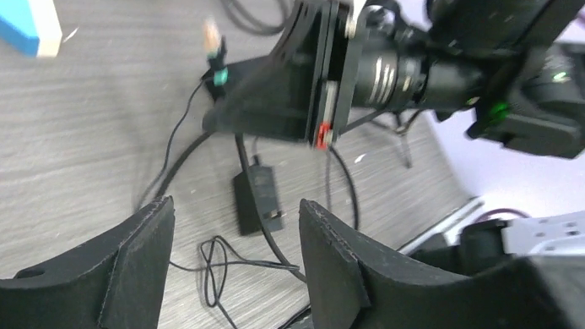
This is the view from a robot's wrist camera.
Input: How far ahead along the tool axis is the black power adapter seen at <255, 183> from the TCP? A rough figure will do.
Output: Roughly 16cm.
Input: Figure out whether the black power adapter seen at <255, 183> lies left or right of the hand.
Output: Right.
